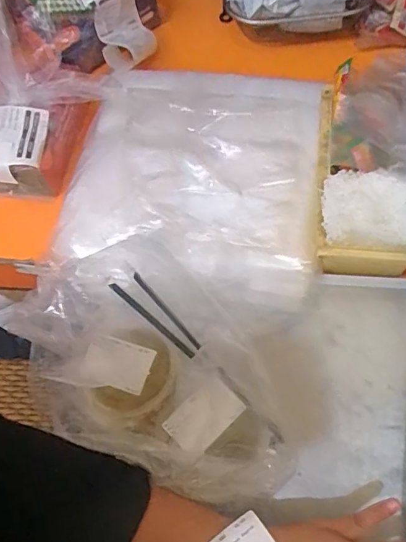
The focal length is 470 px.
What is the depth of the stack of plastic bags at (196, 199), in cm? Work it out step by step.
Edge pixels: (62, 204), (319, 203)
True span ≈ 30.3 cm
Span in the image = √((319 − 62)² + (204 − 203)²) = 257 px
Distance from the camera = focal length × true span / span in the image = 470 × 30.3 / 257 = 55.4 cm
